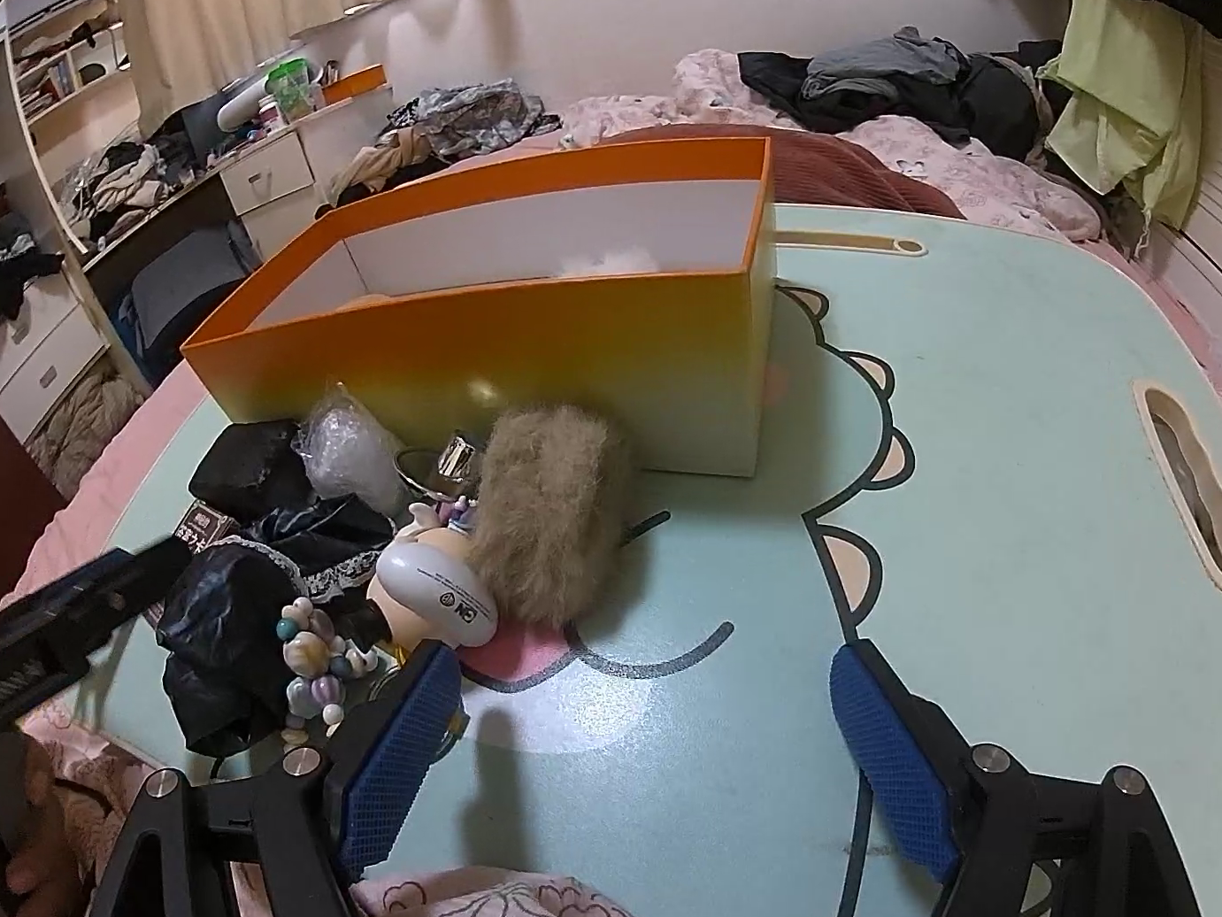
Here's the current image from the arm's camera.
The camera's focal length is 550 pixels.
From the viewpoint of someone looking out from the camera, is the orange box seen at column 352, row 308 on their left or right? left
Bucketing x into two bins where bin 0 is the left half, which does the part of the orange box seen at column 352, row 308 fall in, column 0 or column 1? column 0
